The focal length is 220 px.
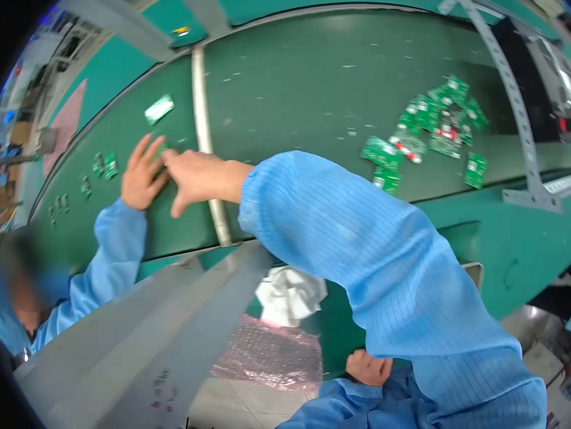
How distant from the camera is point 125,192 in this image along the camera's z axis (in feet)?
1.092

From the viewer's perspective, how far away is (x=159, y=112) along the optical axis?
1.135ft

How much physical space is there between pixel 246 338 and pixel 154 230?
0.276 meters

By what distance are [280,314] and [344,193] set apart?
0.718ft

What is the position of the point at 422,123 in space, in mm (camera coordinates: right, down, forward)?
(214, -150, 279)

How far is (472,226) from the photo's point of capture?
283mm

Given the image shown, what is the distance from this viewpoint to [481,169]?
10.52 inches

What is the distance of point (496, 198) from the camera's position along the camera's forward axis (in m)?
0.264

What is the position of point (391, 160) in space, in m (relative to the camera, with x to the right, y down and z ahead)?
(0.158, -0.084, 0.297)

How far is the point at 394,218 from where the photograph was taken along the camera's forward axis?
0.566ft

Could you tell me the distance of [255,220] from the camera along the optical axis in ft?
0.690

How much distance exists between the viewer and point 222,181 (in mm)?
232

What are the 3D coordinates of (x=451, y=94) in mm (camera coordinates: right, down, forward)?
(284, -220, 259)

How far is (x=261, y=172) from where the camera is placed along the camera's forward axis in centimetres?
20.2
